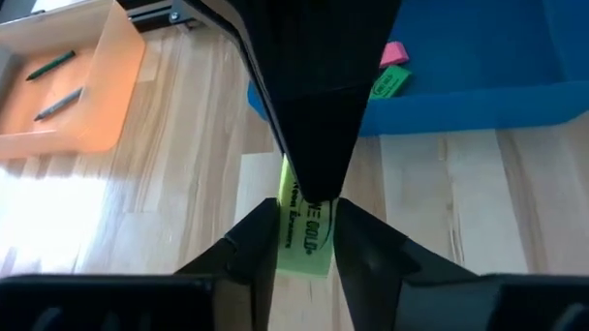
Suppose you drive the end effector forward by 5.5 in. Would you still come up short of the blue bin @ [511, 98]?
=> No.
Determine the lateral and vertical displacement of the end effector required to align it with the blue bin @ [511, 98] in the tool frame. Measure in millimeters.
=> You'd move 138 mm right and 24 mm up.
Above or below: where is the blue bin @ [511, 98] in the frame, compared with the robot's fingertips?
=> The blue bin @ [511, 98] appears above the robot's fingertips in the frame.
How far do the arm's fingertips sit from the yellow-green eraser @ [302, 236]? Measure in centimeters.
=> I estimate 1.2 cm.
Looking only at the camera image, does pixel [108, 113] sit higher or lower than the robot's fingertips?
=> Pixel [108, 113] is higher in the camera image.
